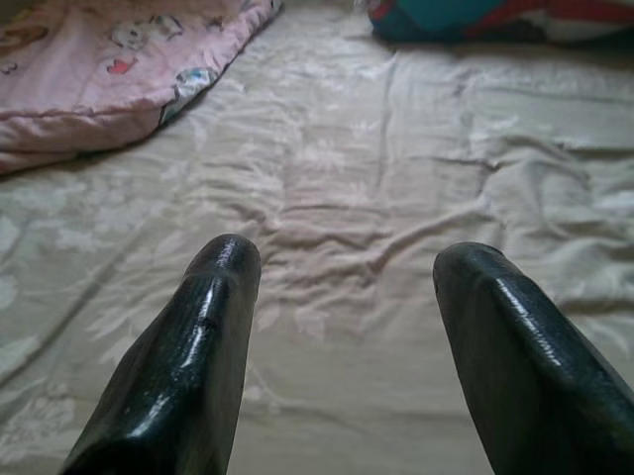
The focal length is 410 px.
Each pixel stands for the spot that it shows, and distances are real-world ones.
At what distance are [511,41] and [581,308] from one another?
2.625 ft

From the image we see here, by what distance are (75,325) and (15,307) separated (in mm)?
73

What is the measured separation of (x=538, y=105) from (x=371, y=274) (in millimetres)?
540

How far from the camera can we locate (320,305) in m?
0.411

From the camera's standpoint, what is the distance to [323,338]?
0.383 meters

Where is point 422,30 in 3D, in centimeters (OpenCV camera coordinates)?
(25.4, -49.8, 94.2)

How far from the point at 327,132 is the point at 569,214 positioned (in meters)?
0.379

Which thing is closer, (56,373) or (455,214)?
(56,373)

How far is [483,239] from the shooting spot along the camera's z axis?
481 millimetres

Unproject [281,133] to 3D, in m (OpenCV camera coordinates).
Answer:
(-0.058, -0.176, 0.667)

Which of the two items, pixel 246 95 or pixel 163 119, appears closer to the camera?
pixel 163 119

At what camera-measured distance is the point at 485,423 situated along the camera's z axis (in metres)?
0.076

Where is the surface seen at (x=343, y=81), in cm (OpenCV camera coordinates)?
(5.5, -32.1, 81.2)

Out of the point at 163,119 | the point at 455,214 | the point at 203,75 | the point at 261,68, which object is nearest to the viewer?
the point at 455,214

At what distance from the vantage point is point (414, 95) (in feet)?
2.508

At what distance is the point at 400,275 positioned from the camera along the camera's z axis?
0.439 metres

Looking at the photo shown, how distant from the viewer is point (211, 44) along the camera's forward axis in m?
0.856

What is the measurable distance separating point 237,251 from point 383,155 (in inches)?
21.82

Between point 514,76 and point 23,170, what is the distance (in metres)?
0.903

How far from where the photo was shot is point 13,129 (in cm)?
55.8

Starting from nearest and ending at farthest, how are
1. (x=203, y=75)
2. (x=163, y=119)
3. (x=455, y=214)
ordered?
1. (x=455, y=214)
2. (x=163, y=119)
3. (x=203, y=75)

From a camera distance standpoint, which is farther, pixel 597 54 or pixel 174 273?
pixel 597 54

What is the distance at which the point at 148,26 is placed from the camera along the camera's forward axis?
97.9 cm
